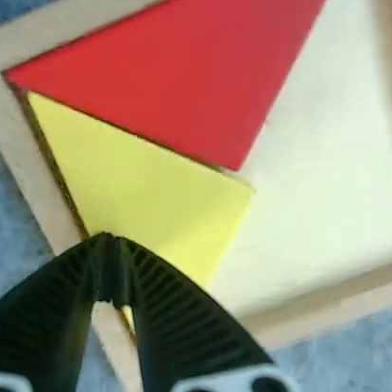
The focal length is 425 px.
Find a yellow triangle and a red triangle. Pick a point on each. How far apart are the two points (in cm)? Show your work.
Yellow triangle: pixel (139, 189), depth ≈ 11.5 cm
Red triangle: pixel (205, 62), depth ≈ 10.7 cm
Gap in the image plane ≈ 3.7 cm
Depth gap = 11.5 - 10.7 = 0.8 cm
Distance = √(gap in the image plane² + depth gap²) = √(3.7² + 0.8²) = 3.8 cm
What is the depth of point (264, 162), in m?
0.124
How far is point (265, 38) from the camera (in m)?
0.106
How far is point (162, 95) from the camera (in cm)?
10.9
